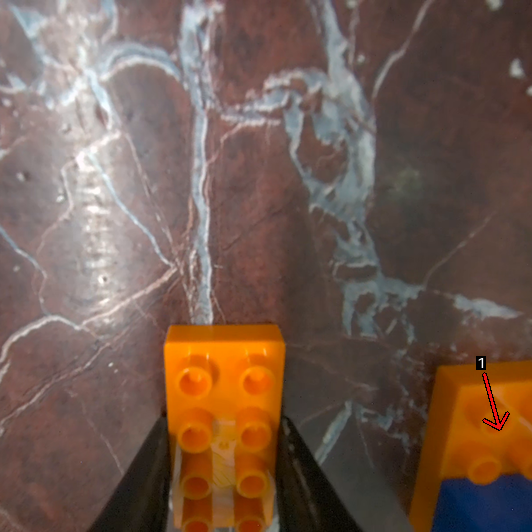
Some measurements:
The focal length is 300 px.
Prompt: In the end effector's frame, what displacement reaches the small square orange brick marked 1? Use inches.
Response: It's 3.1in right, 0.4in up and 0.2in back.

